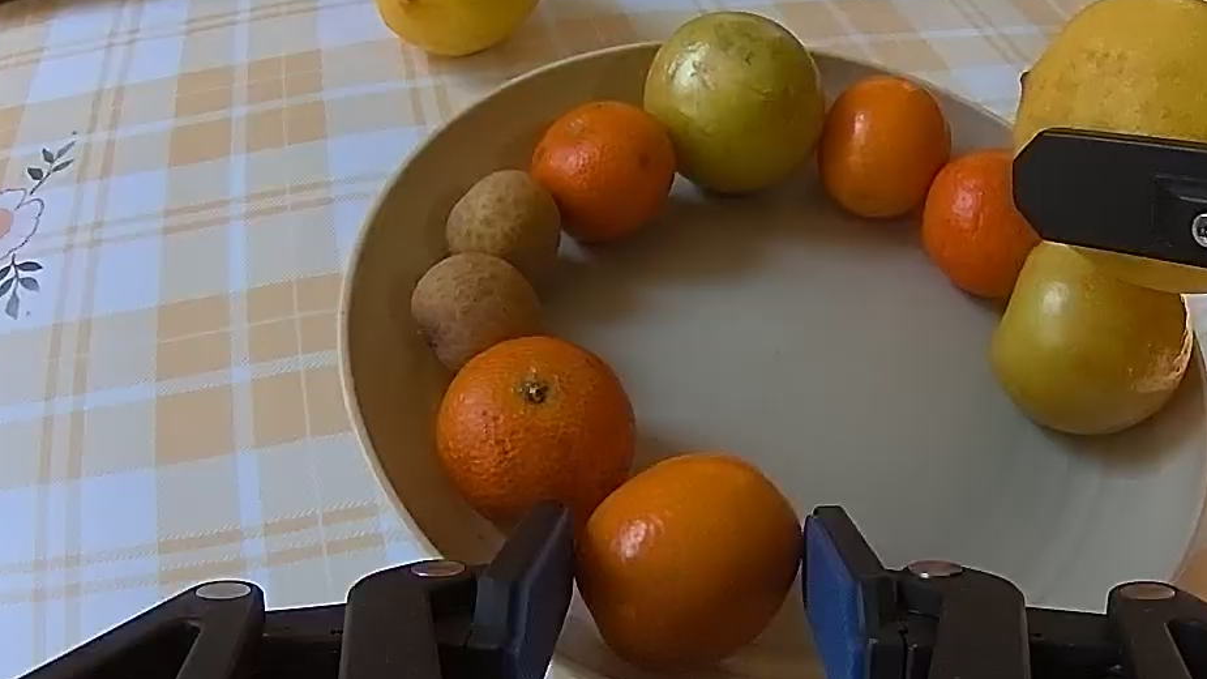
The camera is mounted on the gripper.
From the camera's view, which side of the round orange tangerine located at (x=690, y=558) should I push, left or right, to slide it toward the yellow round fruit located at (x=1088, y=342)? Left.
Would it be wrong to deny that the round orange tangerine located at (x=690, y=558) is to the left of the yellow round fruit located at (x=1088, y=342), from the camera's perspective? Yes.
If depth keying removed only the more distant of the round orange tangerine located at (x=690, y=558) and the greenish-yellow round fruit located at (x=733, y=101), would the greenish-yellow round fruit located at (x=733, y=101) disappear from the picture? Yes.
If you scatter-plot the objects' pixel coordinates on matplotlib's default y-up axes without inverting them, which of the greenish-yellow round fruit located at (x=733, y=101) or the yellow round fruit located at (x=1088, y=342) is plotted higher? The yellow round fruit.
